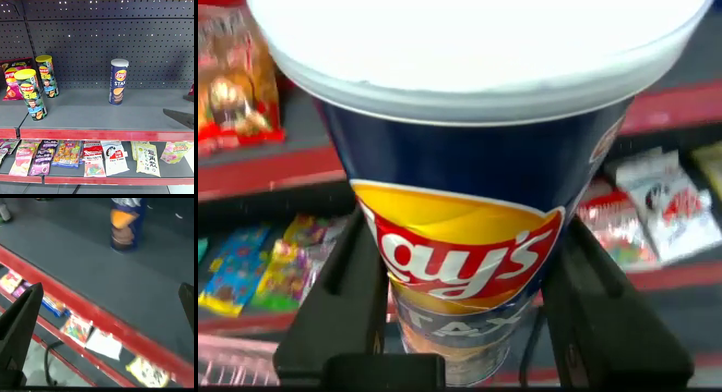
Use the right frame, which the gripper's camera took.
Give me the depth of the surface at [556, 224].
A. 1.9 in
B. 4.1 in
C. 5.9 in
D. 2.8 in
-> D. 2.8 in
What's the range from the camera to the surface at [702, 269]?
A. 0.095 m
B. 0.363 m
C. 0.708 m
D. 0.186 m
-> C. 0.708 m
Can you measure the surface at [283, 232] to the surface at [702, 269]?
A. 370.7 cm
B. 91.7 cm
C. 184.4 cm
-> B. 91.7 cm
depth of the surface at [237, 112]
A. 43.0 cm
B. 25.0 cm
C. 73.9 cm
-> A. 43.0 cm
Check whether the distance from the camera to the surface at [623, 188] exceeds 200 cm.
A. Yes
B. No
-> B. No
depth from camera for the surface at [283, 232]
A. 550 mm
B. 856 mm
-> B. 856 mm
